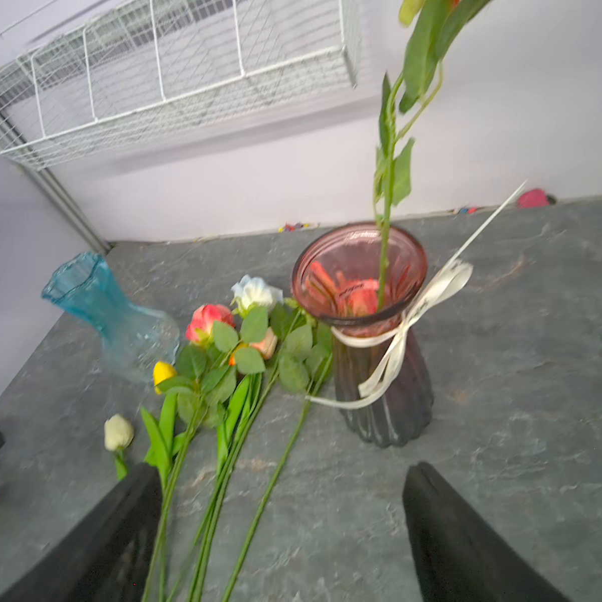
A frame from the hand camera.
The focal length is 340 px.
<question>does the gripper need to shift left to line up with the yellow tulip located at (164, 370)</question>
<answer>Yep.</answer>
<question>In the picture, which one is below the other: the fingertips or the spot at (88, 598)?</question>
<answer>The spot at (88, 598).</answer>
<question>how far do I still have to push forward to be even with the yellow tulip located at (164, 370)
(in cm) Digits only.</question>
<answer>33.2</answer>
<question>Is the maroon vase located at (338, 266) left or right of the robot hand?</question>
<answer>right</answer>
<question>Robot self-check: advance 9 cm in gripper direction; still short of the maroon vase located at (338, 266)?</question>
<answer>Yep.</answer>
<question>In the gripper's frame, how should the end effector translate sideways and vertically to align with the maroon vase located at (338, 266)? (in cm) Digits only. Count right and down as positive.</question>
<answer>[4.8, 2.1]</answer>
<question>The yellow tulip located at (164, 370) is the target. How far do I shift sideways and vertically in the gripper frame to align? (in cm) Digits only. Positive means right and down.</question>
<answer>[-17.2, 22.9]</answer>
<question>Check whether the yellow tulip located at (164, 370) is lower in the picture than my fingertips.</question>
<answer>Nope.</answer>
